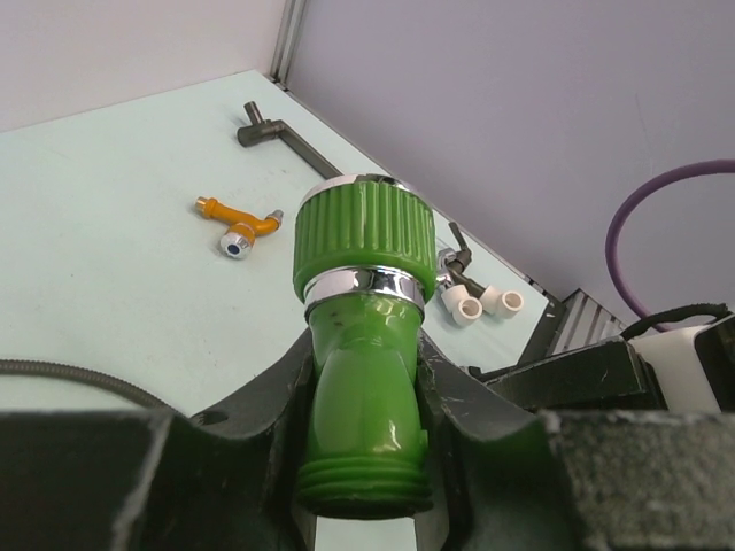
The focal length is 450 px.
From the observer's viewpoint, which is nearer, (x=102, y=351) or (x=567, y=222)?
(x=102, y=351)

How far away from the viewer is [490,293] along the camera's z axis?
0.668 meters

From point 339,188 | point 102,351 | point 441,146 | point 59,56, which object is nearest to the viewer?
point 339,188

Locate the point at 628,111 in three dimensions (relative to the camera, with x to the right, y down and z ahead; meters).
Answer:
(0.367, -0.238, 0.634)

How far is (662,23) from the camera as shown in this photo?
56.9 centimetres

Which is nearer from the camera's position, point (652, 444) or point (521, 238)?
point (652, 444)

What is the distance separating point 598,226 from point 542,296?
14.6 centimetres

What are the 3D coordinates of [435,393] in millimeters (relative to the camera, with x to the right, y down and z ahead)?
(13, 23, 88)

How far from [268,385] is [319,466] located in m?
0.048

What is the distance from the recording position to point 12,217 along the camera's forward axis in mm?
493

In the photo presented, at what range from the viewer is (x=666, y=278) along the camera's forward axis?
720 millimetres

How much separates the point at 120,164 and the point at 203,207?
13.2 centimetres

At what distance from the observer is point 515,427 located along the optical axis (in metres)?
0.033

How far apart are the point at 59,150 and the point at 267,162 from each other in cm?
27.5

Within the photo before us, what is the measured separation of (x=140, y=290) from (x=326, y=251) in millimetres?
462

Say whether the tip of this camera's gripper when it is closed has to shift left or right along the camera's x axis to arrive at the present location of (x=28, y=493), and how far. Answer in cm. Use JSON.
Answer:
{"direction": "left", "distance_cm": 2.2}

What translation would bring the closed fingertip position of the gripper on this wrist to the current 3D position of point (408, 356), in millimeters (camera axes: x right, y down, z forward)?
(10, 0, -47)

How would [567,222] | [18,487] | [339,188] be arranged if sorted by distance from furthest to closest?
[567,222] → [339,188] → [18,487]

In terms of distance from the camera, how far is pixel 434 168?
0.845 m

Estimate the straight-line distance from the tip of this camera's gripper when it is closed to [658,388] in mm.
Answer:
119

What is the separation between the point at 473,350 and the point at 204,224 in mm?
405

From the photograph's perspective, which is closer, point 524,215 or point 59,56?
point 59,56

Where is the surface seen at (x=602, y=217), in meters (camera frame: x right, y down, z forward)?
(0.376, -0.100, 0.727)

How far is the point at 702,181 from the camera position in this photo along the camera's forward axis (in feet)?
2.065

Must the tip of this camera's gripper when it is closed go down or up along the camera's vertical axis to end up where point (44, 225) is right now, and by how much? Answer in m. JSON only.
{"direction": "up", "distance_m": 0.078}

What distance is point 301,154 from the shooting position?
2.453ft

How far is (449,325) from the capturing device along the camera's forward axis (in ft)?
2.120
